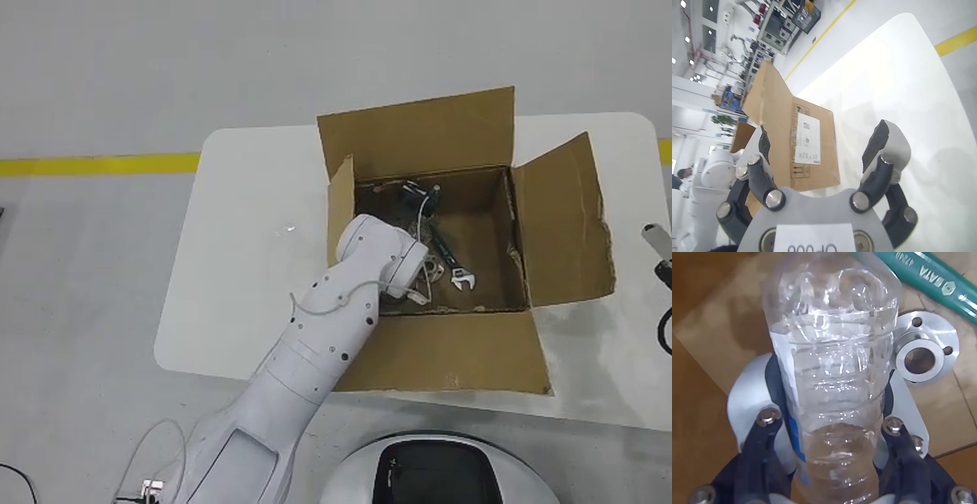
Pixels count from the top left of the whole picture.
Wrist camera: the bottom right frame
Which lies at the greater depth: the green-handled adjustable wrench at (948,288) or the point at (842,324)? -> the green-handled adjustable wrench at (948,288)
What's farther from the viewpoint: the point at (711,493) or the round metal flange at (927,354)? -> the round metal flange at (927,354)
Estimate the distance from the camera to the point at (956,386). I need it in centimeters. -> 15.4 cm
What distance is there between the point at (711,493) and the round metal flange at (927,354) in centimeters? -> 14.9 cm
